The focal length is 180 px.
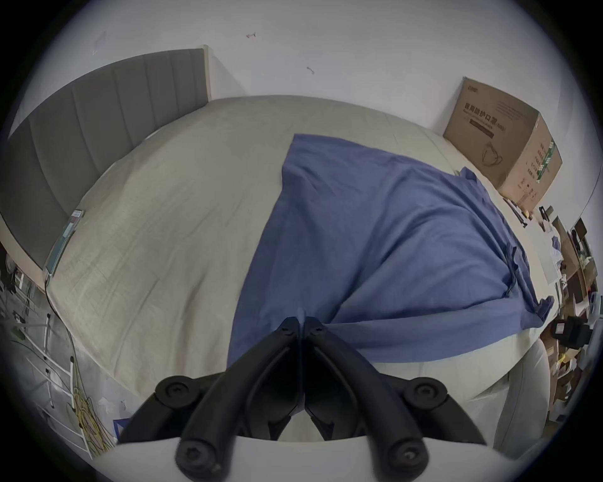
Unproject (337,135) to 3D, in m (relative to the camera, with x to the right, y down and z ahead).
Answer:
(0.087, -0.261, 0.384)

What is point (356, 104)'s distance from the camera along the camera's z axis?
0.774 meters

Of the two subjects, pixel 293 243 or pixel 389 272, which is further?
pixel 293 243

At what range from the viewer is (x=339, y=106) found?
25.54 inches

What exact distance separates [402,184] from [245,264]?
0.946ft

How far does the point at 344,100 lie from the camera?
776mm

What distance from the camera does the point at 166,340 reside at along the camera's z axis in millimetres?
108

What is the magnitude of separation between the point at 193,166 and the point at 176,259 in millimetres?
201

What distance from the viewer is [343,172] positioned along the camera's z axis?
0.908 feet

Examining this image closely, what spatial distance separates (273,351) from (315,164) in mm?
282

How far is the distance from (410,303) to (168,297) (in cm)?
22.4

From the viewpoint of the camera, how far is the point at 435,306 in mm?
136

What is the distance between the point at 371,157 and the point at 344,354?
368mm

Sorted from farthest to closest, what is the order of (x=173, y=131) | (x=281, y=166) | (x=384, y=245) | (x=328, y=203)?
1. (x=173, y=131)
2. (x=281, y=166)
3. (x=328, y=203)
4. (x=384, y=245)

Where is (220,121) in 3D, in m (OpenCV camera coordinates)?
(-0.252, -0.373, 0.432)

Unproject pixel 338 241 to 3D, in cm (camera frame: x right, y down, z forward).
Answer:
(3.9, 0.0, 18.6)

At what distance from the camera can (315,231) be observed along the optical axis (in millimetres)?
191

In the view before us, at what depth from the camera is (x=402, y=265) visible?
0.162m

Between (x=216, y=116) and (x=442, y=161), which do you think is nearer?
(x=442, y=161)

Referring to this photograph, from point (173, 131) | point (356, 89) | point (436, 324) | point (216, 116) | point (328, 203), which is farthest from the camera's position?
point (356, 89)

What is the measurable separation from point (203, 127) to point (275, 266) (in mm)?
501

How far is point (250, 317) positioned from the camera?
13.2 cm

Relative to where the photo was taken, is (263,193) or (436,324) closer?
(436,324)
